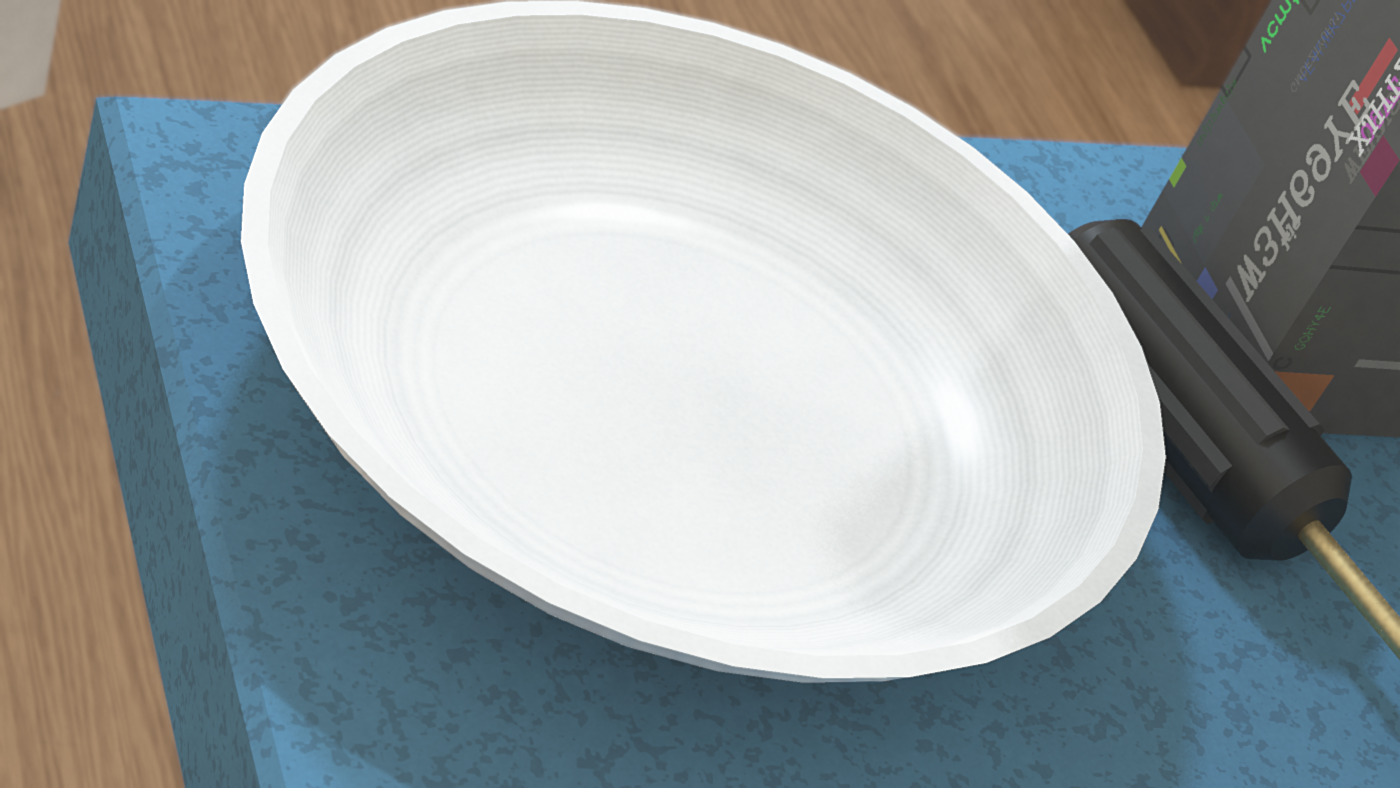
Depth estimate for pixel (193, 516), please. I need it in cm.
27.6
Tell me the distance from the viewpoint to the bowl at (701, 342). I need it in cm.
31.5
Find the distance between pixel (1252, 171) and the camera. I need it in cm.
34.0
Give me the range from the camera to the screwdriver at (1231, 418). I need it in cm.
31.9
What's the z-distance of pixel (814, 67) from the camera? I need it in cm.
33.6
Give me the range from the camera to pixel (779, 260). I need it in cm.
33.1
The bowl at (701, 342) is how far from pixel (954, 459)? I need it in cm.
3.6
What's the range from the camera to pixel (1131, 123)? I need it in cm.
170.1
